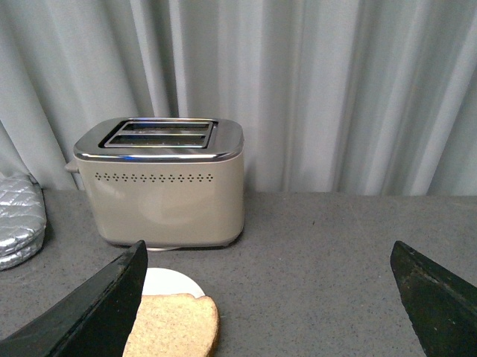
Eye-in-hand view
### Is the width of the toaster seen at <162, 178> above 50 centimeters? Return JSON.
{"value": false}

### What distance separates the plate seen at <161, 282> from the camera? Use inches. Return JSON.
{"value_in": 17.1}

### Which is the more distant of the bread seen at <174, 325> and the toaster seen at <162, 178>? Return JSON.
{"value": "toaster"}

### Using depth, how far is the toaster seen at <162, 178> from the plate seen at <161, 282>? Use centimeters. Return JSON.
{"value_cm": 15.4}

